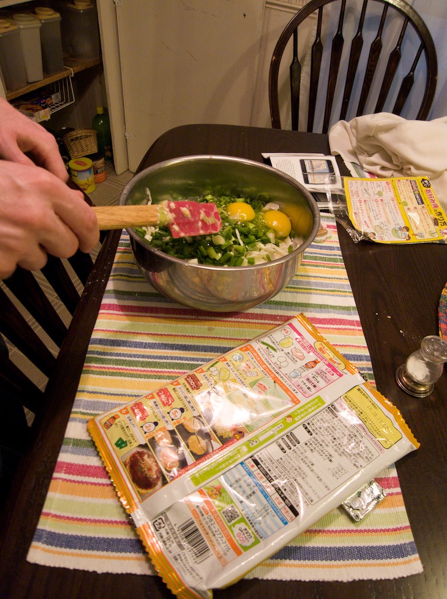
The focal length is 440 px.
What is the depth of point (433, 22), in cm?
112.6
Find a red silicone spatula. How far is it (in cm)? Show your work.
Position in the image: (163, 216)
Opposite edges: (97, 216), (220, 219)
Size in pixels = sqrt((220 - 97)^2 + (219 - 216)^2) = 123 px
Actual size: about 15.1 cm
Distance = focal length * actual size / size in pixels = 440 * 15.1 / 123 = 54.0 cm
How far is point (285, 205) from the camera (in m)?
0.692
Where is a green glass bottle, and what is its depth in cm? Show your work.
Position in the image: (103, 133)
Opposite edges: (98, 106), (108, 161)
Size in pixels = sqrt((108 - 98)^2 + (161 - 106)^2) = 56 px
Actual size: about 22.3 cm
Distance = focal length * actual size / size in pixels = 440 * 22.3 / 56 = 175.2 cm
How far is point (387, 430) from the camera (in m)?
0.481
